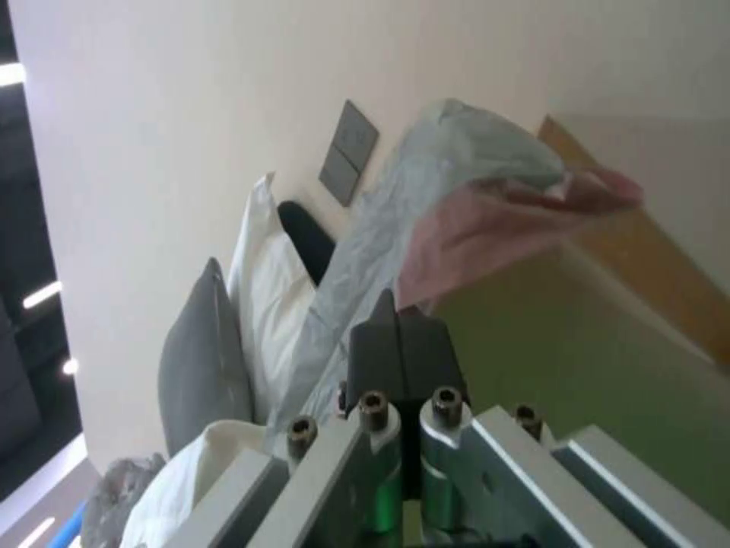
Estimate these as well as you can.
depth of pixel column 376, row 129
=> Roughly 78.1 cm.
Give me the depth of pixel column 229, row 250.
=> Roughly 120.8 cm.
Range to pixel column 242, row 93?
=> Roughly 93.6 cm.
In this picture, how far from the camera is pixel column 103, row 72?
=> Roughly 121.5 cm.
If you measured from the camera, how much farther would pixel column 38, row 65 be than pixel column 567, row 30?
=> Roughly 87.0 cm.
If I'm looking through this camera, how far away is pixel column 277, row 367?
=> Roughly 80.7 cm.
